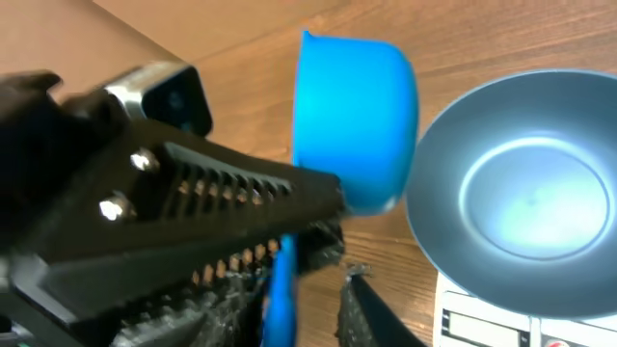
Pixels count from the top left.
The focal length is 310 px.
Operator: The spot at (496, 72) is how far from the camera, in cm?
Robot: 34.1 centimeters.
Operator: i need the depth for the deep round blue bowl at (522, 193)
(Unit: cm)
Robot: 26.6 centimeters.
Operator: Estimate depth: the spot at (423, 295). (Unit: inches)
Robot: 12.6 inches.
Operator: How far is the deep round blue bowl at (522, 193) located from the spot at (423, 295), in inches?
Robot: 5.4 inches.
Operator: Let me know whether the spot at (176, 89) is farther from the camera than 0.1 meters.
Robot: Yes.
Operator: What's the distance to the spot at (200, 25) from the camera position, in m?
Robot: 0.640 meters.
